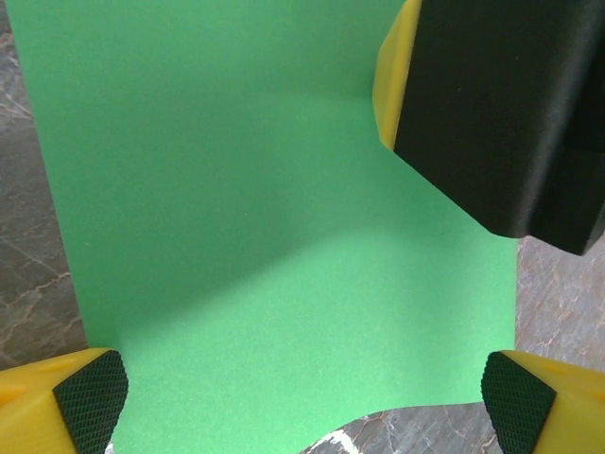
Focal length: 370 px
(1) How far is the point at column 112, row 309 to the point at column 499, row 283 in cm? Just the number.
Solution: 18.7
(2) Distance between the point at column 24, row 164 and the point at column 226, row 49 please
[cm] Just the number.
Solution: 5.7
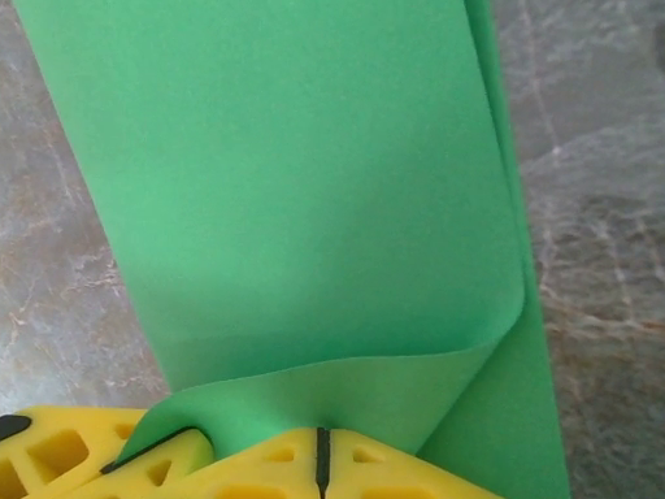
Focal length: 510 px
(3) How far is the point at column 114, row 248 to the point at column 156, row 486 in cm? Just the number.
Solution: 5.6
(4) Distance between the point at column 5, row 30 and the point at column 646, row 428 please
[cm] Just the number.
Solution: 15.8
